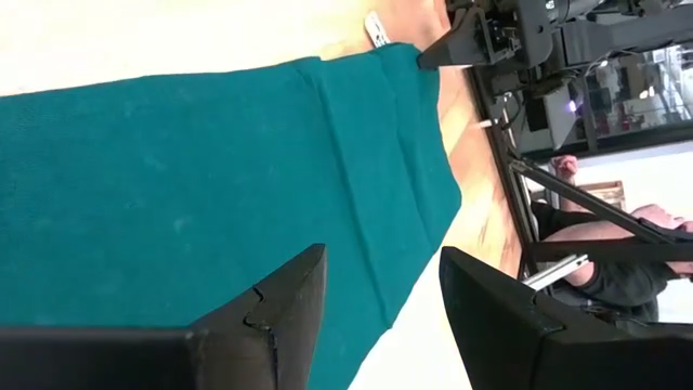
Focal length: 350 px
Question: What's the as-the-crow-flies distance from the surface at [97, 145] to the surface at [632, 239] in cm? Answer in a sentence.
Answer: They're about 77.4 cm apart.

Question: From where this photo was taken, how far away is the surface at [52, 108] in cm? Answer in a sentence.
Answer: I'd say 14.1 cm.

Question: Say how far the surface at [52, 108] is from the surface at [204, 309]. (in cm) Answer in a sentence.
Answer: My estimate is 11.2 cm.

